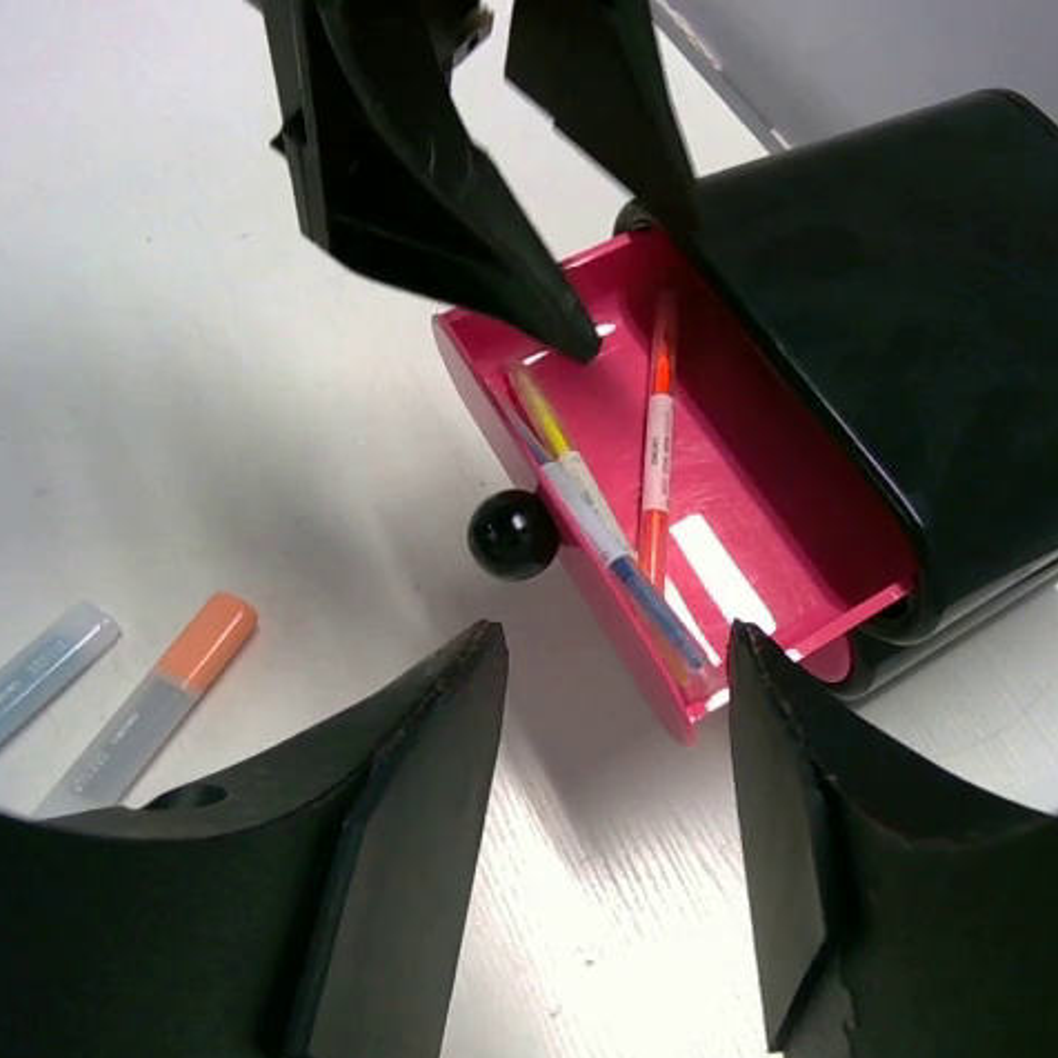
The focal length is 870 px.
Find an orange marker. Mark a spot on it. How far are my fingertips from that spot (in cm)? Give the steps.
Where the fingertips would meet: at (615, 643), depth ≈ 14.9 cm
Orange marker: at (150, 716), depth ≈ 36.6 cm
Ahead = object depth - fingertip depth = 36.6 - 14.9 = 21.7 cm
Right of the fingertips ≈ -20.7 cm
Down from the fingertips ≈ 5.6 cm
Straight-line distance = √(ahead² + right² + down²) = √(21.7² + (-20.7)² + 5.6²) = 30.5 cm
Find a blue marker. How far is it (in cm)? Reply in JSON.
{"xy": [65, 650], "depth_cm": 37.6}
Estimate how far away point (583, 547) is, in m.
0.277
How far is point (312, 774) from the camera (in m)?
0.082
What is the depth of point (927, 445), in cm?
27.8
